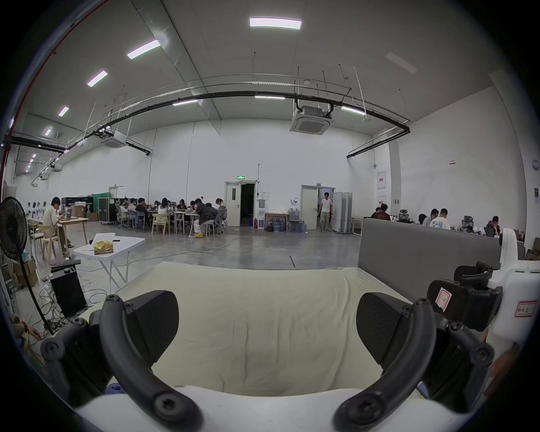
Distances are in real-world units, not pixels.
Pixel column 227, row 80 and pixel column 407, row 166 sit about 844 cm from each other.
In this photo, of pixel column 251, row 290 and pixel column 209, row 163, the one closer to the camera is pixel column 251, row 290.
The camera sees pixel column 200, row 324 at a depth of 62 cm.
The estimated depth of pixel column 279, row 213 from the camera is 712 cm.
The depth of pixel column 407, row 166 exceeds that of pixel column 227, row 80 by 168 cm.
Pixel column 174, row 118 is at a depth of 600 cm.
